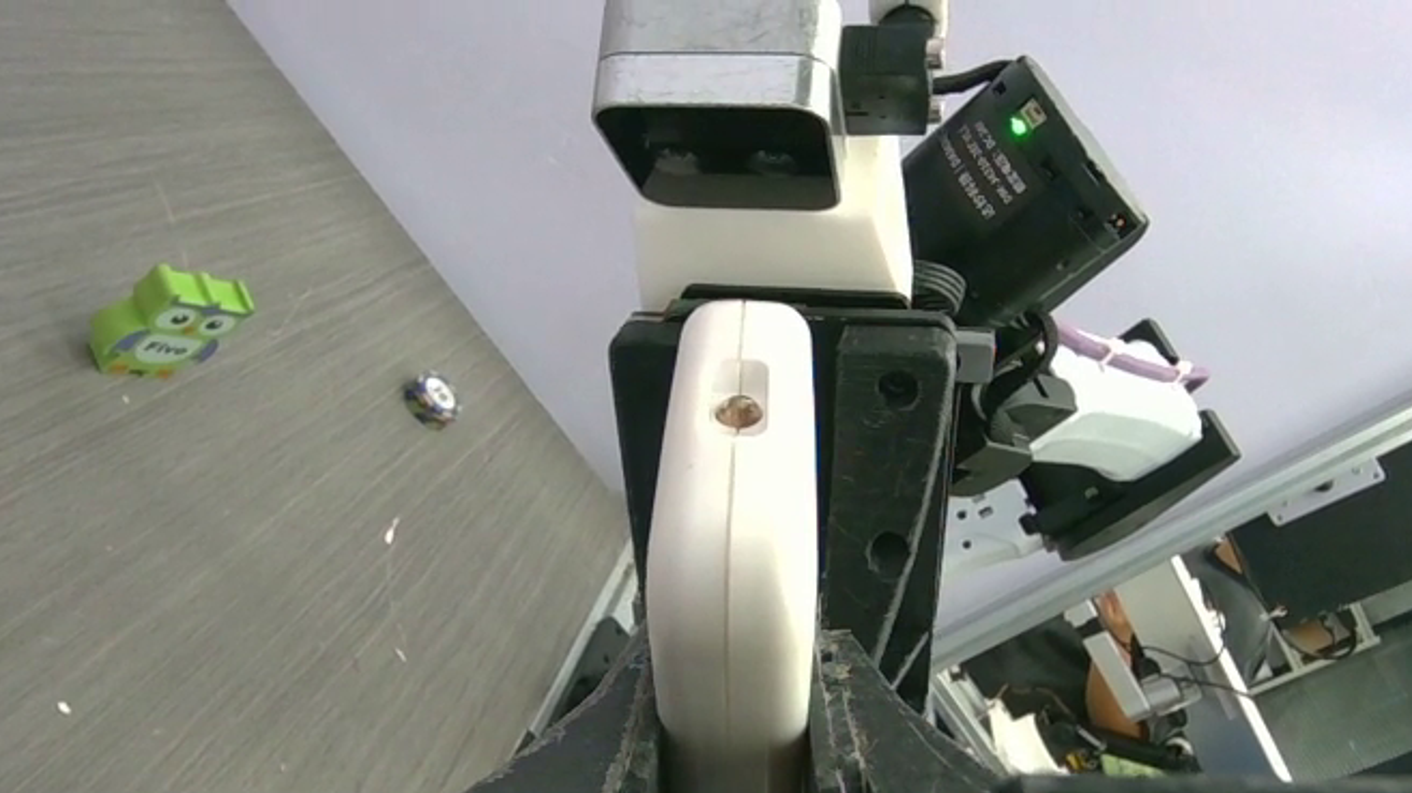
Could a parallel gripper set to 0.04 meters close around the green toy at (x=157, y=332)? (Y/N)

N

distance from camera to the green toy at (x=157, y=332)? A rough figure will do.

approximately 0.46 meters

